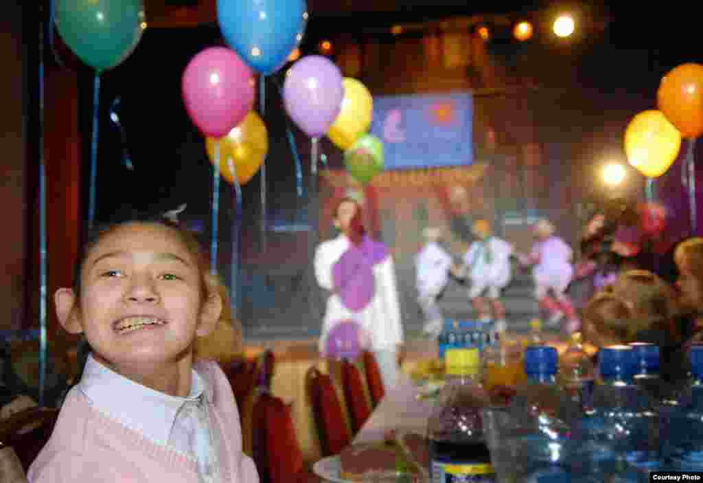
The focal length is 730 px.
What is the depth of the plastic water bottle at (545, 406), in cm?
96.7
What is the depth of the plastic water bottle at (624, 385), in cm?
99.0
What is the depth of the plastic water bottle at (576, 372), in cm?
172.3
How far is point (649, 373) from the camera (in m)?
1.100
